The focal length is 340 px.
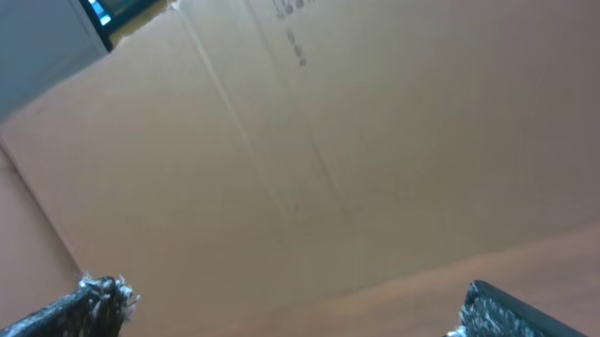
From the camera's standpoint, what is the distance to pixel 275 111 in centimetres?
74.8

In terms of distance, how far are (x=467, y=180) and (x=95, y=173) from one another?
0.913 meters

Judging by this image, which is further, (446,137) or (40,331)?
(446,137)

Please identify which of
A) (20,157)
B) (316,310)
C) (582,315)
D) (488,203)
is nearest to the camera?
(582,315)

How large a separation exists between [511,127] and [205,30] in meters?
0.649

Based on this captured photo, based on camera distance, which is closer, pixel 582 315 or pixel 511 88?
pixel 582 315

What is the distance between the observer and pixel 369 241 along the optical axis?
77.1 cm

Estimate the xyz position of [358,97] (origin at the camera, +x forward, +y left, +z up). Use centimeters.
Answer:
(70.0, -11.9, 14.4)

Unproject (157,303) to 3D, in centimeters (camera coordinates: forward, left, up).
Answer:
(97.3, 40.8, -38.7)

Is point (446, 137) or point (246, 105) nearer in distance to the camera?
point (446, 137)

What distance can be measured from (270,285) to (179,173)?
0.361 meters

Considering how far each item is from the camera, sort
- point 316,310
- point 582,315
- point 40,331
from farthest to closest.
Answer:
point 316,310
point 582,315
point 40,331

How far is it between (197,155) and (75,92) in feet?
1.203

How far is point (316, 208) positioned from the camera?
78.2cm

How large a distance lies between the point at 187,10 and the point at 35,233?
81.4cm

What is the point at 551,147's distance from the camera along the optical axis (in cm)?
64.1

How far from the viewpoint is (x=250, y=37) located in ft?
2.361

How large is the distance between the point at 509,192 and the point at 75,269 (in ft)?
3.964

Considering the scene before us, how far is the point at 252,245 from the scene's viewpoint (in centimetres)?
84.7

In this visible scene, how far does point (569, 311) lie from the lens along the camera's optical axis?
0.503m

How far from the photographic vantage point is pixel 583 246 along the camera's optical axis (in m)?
0.608

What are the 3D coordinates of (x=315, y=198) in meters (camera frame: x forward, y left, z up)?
(0.776, -0.036, -0.067)

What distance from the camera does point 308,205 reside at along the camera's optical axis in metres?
0.785
